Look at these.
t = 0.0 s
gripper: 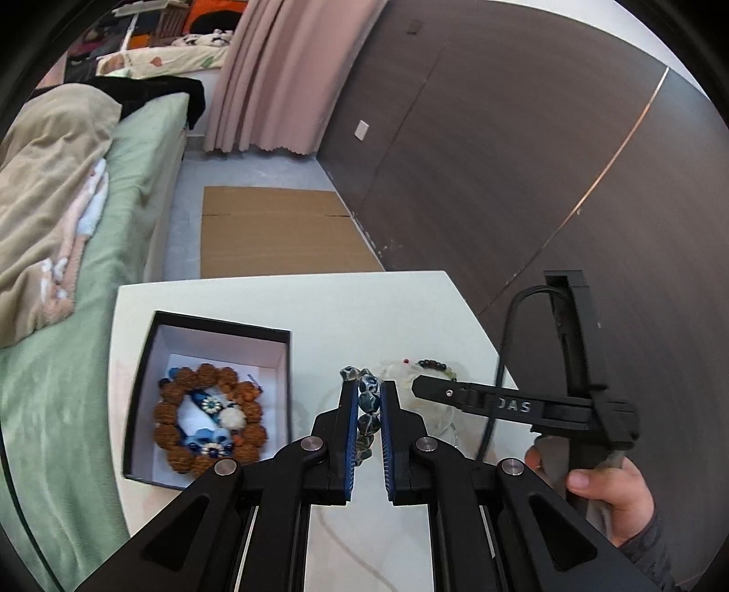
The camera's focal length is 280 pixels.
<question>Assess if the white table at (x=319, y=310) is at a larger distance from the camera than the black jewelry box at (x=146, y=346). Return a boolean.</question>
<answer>true</answer>
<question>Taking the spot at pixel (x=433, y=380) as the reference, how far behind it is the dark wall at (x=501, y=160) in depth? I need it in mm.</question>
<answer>Along the optical axis, the dark wall at (x=501, y=160) is offset behind the spot at pixel (x=433, y=380) by 414 mm.</answer>
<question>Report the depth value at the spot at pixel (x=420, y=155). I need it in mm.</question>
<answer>The distance from the camera to the spot at pixel (x=420, y=155) is 877 mm.</answer>
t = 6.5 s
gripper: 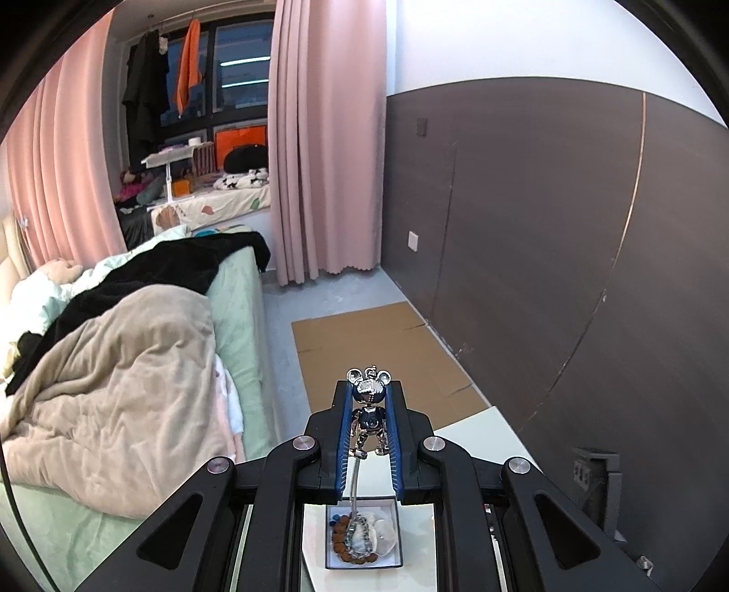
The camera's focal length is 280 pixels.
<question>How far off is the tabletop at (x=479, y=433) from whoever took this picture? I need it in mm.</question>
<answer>The tabletop at (x=479, y=433) has a depth from the camera of 491 mm.</answer>
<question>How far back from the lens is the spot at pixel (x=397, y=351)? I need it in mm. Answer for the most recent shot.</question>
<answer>Along the camera's viewing axis, the spot at pixel (x=397, y=351) is 1320 mm out.</answer>
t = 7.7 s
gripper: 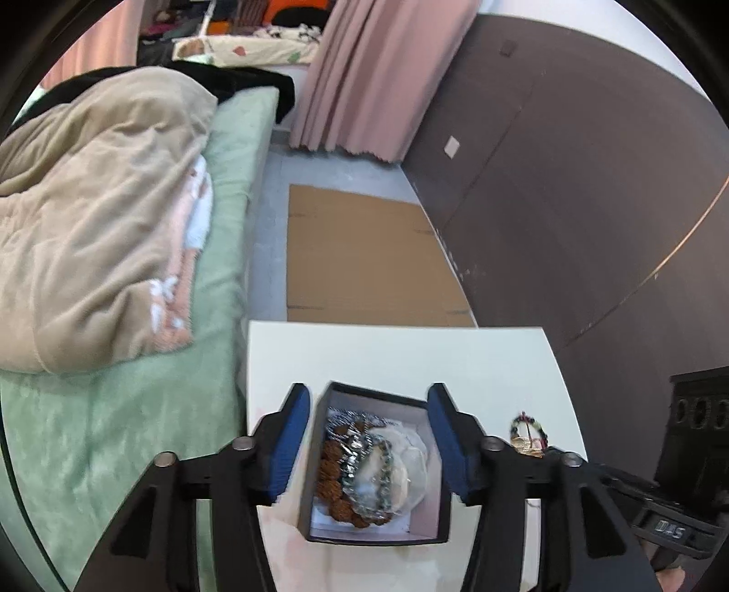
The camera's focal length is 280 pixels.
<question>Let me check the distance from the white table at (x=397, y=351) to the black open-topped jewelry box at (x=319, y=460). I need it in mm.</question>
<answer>The 3D distance between the white table at (x=397, y=351) and the black open-topped jewelry box at (x=319, y=460) comes to 163 mm.</answer>
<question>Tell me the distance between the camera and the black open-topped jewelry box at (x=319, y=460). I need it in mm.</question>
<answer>From where the picture was taken, the black open-topped jewelry box at (x=319, y=460) is about 161 mm away.</answer>
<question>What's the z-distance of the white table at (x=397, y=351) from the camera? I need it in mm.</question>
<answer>The white table at (x=397, y=351) lies at roughly 301 mm from the camera.</answer>
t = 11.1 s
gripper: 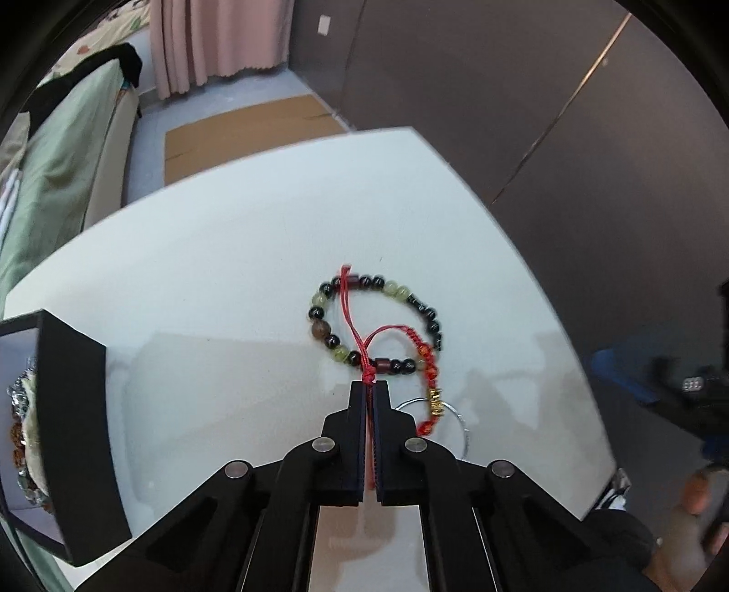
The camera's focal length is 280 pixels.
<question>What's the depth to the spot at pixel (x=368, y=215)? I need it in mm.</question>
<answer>The range from the camera to the spot at pixel (x=368, y=215) is 176 mm.</answer>
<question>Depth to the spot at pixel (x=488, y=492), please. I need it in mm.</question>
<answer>The depth at the spot at pixel (x=488, y=492) is 57 mm.</answer>
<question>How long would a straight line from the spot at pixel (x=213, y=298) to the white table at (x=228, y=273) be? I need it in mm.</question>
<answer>The segment joining the spot at pixel (x=213, y=298) and the white table at (x=228, y=273) has a length of 17 mm.</answer>
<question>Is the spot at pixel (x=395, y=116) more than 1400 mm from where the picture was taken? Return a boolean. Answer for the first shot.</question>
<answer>false</answer>
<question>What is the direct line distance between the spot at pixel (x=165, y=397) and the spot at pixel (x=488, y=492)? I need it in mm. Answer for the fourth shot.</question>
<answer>The estimated distance from the spot at pixel (x=488, y=492) to the spot at pixel (x=165, y=397) is 147 mm.</answer>
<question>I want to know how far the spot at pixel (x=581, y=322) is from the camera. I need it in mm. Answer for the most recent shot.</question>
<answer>The image puts the spot at pixel (x=581, y=322) at a depth of 450 mm.</answer>
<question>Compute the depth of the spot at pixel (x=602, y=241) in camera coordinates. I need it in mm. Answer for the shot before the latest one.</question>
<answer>Along the camera's viewing axis, the spot at pixel (x=602, y=241) is 536 mm out.</answer>
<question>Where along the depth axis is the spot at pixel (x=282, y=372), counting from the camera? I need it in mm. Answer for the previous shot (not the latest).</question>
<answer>Seen from the camera, the spot at pixel (x=282, y=372) lies at a depth of 246 mm.</answer>
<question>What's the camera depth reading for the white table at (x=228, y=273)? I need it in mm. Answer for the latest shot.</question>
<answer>The image puts the white table at (x=228, y=273) at a depth of 144 mm.</answer>
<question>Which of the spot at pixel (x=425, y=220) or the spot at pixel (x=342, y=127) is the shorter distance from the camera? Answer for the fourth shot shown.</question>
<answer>Of the spot at pixel (x=425, y=220) and the spot at pixel (x=342, y=127), the one in front from the camera's view is the spot at pixel (x=425, y=220).</answer>
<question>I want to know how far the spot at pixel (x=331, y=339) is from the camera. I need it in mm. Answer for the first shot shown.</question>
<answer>The spot at pixel (x=331, y=339) lies at roughly 279 mm from the camera.</answer>
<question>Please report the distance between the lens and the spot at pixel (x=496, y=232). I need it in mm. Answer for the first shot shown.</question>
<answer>The estimated depth of the spot at pixel (x=496, y=232) from the camera is 685 mm.</answer>
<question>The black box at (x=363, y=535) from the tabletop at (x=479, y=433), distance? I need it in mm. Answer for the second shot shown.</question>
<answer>The 3D distance between the black box at (x=363, y=535) and the tabletop at (x=479, y=433) comes to 300 mm.</answer>
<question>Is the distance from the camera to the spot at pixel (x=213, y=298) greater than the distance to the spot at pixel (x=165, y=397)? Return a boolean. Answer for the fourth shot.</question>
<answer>true</answer>
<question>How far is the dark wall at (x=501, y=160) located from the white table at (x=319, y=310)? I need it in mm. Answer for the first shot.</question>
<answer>A straight line from the dark wall at (x=501, y=160) to the white table at (x=319, y=310) would be 687 mm long.</answer>
